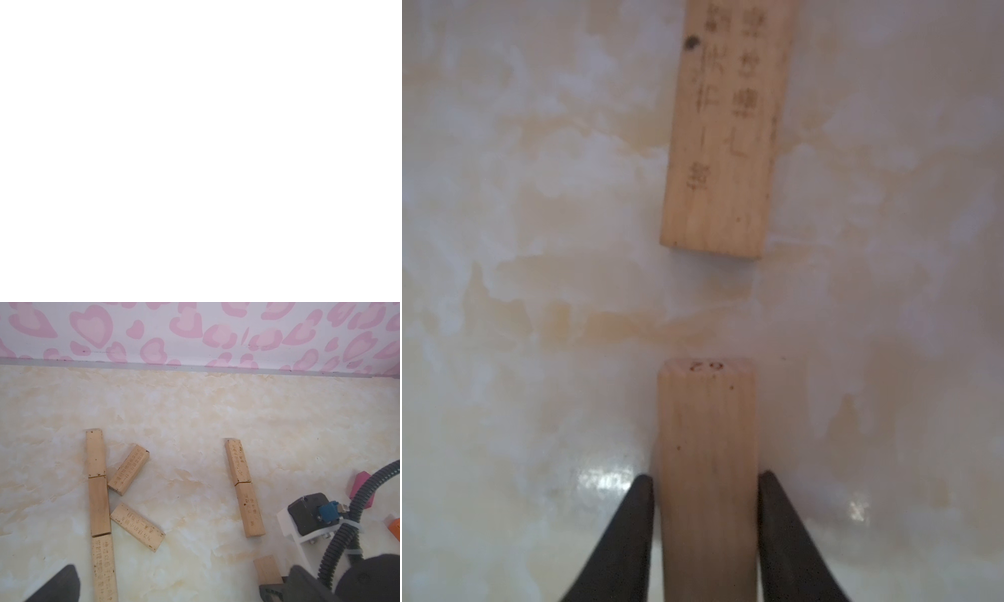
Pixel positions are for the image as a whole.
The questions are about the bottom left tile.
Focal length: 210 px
Depth-wise, along the approach, the two-block column @ column 243, row 487 lies in front of the fingers by twenty-two centimetres.
The two-block column @ column 243, row 487 lies to the gripper's right.
